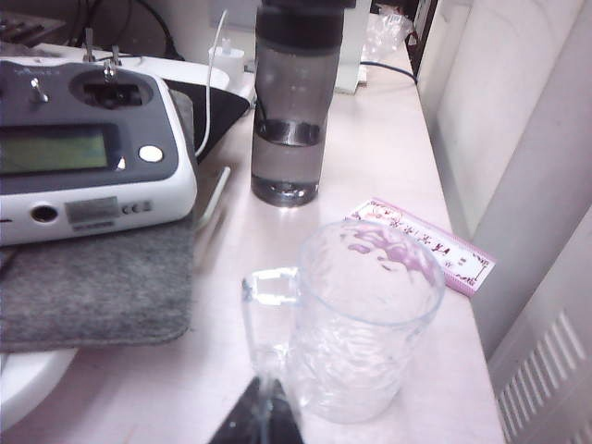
(1) What's the approach distance from the fingertips to the grey-and-white remote controller @ 83,148?
Solution: Approximately 17.5 centimetres.
(2) Where is the pink patterned card @ 458,254 left-right relative to the gripper fingers, and how far?
Solution: About 14.5 centimetres right, I think.
(3) Is the grey-and-white remote controller @ 83,148 positioned to the left or right of the gripper in this frame?
Solution: Looks like left.
(4) Is the fingertip distance to the smoky-grey bottle @ 291,111 shorter than 40 centimetres?
Solution: yes
(5) How far does the hand have to reach forward to get level with the pink patterned card @ 458,254?
Solution: 25.2 centimetres from the fingertips.
